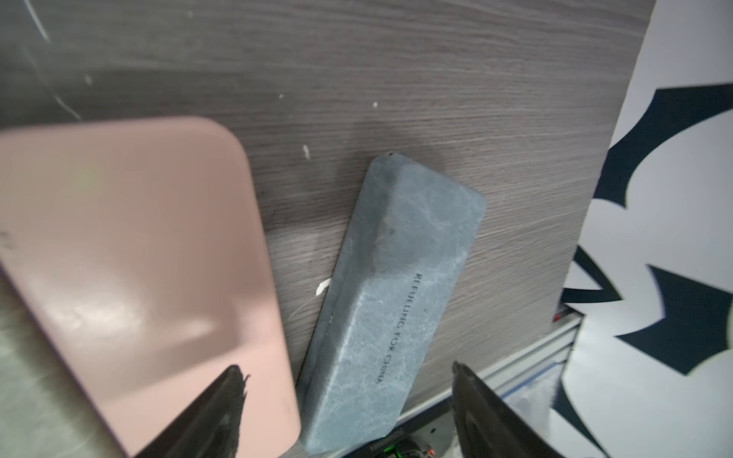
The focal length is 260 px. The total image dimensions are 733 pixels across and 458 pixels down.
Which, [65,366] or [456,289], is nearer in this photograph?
[65,366]

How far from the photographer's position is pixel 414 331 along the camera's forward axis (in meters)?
0.141

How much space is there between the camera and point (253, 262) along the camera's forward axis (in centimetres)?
8.8

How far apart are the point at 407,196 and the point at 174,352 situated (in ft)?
0.333

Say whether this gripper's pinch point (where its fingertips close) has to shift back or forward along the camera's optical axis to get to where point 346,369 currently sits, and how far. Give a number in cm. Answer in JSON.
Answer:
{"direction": "forward", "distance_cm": 3.3}

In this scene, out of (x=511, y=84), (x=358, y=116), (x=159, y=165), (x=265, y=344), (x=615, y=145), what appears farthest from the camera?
(x=615, y=145)

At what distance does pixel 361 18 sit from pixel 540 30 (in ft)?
0.389

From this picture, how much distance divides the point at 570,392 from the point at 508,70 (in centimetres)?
45.6

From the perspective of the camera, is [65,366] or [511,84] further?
[511,84]

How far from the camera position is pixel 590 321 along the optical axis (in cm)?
34.5

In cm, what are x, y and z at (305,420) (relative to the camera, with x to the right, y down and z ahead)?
(-2.7, 9.6, 13.8)

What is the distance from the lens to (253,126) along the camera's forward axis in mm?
106

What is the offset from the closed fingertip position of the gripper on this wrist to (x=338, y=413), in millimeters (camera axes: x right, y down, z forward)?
(-10, 41, 42)

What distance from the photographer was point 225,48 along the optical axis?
0.094m

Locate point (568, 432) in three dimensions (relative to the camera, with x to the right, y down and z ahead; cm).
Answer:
(33.1, 29.2, 39.8)

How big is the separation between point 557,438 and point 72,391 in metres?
0.593

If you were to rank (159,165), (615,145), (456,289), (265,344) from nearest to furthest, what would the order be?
(159,165) → (265,344) → (456,289) → (615,145)

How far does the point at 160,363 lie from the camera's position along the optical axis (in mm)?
86

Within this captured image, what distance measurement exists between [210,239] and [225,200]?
1.3 centimetres

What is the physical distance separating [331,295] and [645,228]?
0.376 metres

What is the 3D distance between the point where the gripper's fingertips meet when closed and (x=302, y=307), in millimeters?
59

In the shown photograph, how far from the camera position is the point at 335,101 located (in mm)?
116

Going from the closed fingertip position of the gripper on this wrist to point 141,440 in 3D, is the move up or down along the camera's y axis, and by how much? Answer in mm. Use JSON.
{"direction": "down", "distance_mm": 20}

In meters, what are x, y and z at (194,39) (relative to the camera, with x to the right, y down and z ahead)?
(-0.056, -0.062, 0.090)

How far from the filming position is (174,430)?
2.58 inches

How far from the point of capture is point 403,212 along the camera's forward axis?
113 millimetres

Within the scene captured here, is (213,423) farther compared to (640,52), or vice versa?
(640,52)
